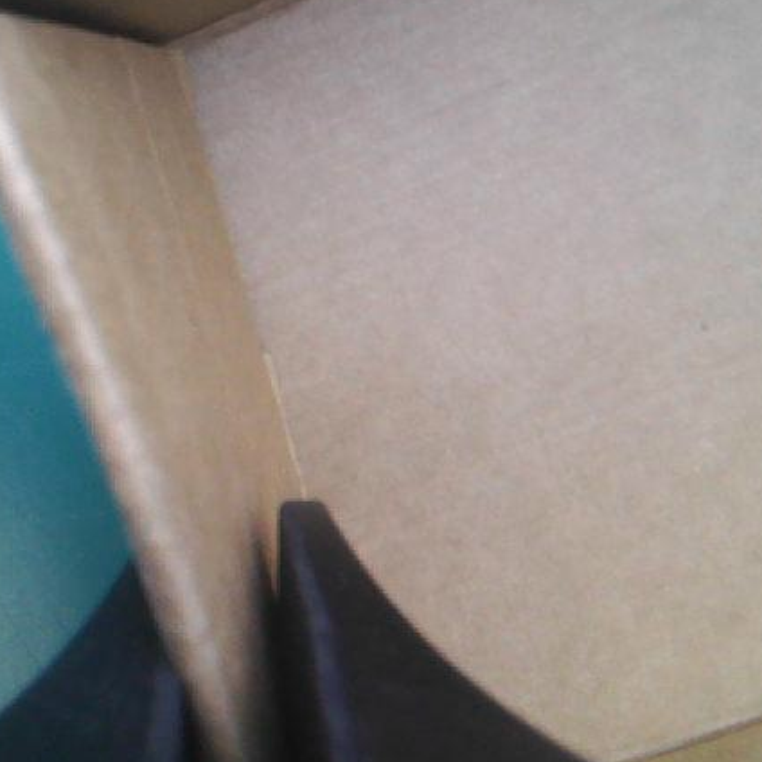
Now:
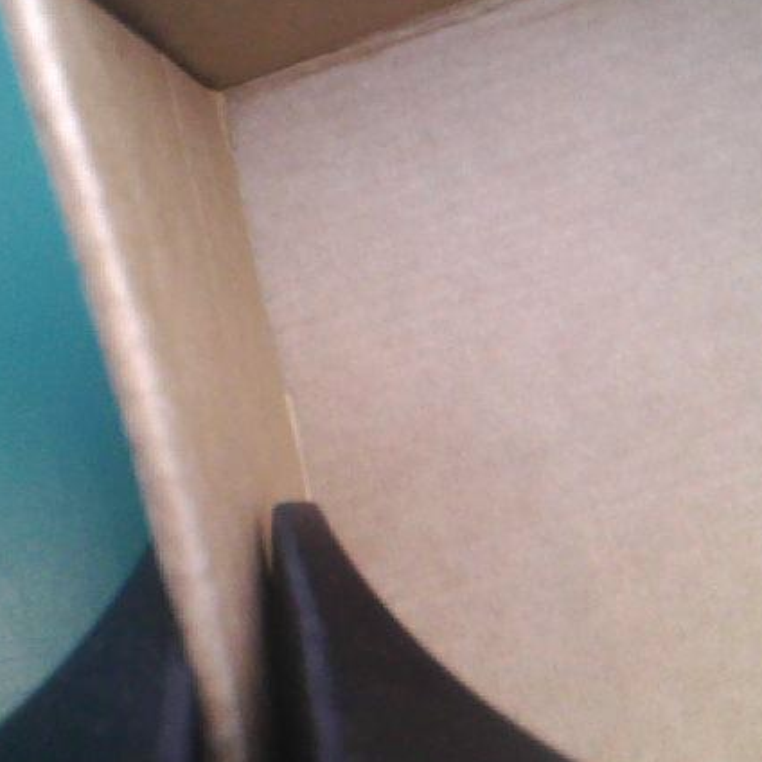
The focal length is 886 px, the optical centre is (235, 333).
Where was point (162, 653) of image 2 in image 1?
on the gripper
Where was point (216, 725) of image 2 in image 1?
moved
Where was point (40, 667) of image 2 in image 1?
out of view
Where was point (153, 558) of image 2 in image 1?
on the gripper
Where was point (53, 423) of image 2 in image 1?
out of view
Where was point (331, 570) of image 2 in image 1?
on the gripper
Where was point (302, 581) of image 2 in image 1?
on the gripper
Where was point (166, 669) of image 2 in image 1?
on the gripper
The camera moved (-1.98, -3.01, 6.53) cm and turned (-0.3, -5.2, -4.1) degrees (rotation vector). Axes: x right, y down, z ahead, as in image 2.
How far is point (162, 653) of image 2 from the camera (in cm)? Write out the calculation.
Match in image 1: it moves with the camera, so can't triangulate
Estimated depth ≈ 8.1 cm
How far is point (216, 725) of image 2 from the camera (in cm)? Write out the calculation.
Match in image 1: it moved, so can't triangulate
Estimated depth ≈ 8.7 cm
